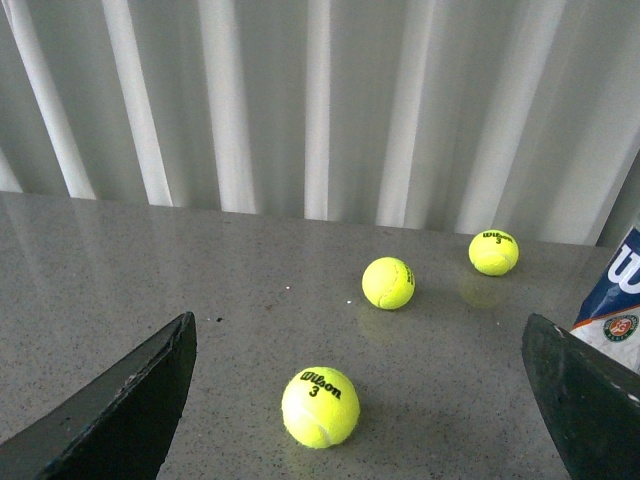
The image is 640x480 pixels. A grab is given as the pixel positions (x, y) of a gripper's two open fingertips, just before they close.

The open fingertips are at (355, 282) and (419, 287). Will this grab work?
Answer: Yes

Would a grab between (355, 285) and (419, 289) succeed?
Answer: Yes

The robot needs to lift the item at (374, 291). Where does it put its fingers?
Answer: [[360, 274], [416, 299]]

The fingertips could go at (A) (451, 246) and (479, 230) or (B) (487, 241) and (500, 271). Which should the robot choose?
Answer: B

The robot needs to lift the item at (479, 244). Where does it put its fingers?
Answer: [[463, 247], [523, 264]]

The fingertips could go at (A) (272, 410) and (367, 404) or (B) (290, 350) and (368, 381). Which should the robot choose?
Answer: A

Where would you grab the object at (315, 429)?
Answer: [[270, 406], [371, 415]]

